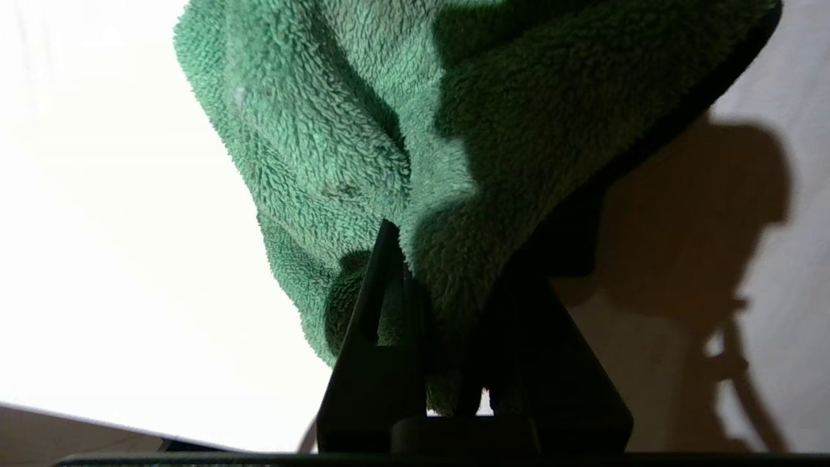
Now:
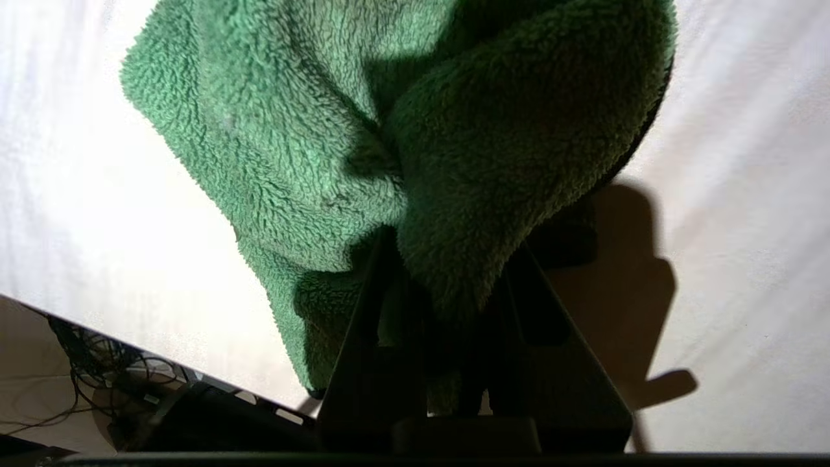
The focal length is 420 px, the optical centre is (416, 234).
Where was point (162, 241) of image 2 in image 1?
[25, 296]
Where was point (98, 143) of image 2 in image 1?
out of view
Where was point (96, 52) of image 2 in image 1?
out of view
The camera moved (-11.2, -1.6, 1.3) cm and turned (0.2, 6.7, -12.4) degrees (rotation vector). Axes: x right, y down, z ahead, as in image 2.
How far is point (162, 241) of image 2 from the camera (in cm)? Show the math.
Same point in image 1: (25, 296)
Lens distortion: small
Corrected for the turn = (25, 296) rotated by (-0.2, -6.7, 12.4) degrees = (-84, 203)
Disparity in x = -84 − 162 = -246 px
Pixels from centre = -84 − 416 = -500 px
Depth = (focal length × move right − pixels from centre × move ahead) ÷ disparity = (420 × (-11.2) − (-500) × 1.3) ÷ (-246) = (-4704 − (-650)) ÷ (-246) = -4054 ÷ (-246) = 16.5 cm
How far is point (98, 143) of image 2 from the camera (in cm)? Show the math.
Same point in image 1: out of view, so can't triangulate
Estimated depth ≈ 15.2 cm
